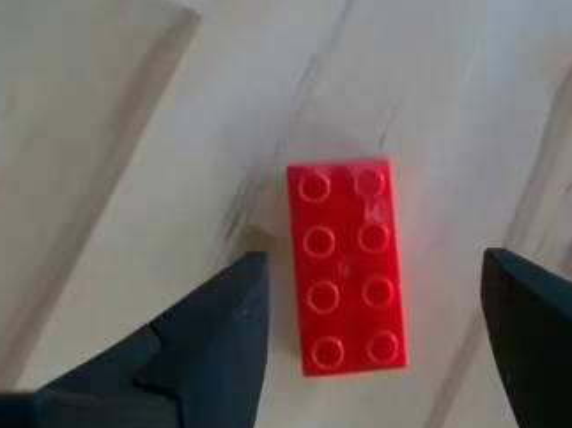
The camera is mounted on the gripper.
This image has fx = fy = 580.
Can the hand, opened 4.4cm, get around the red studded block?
yes
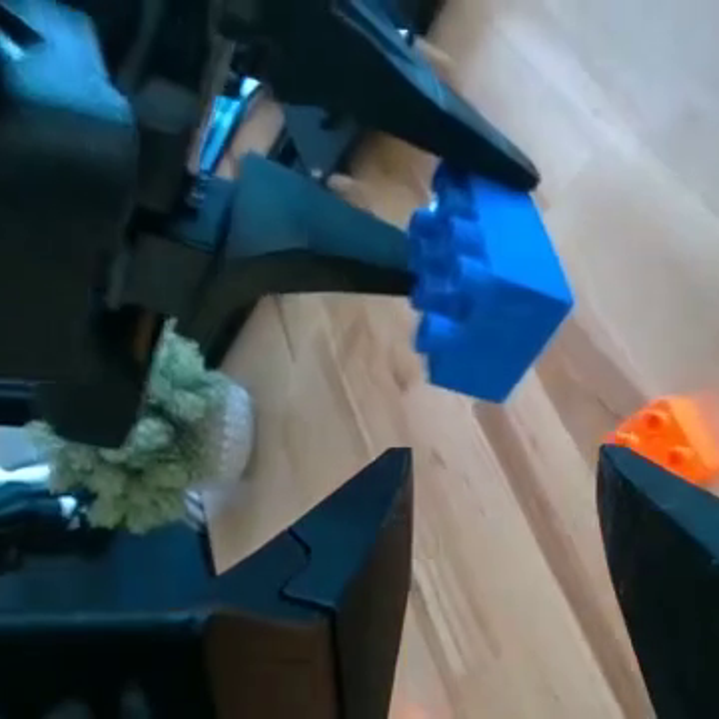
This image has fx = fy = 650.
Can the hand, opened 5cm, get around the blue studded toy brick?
yes
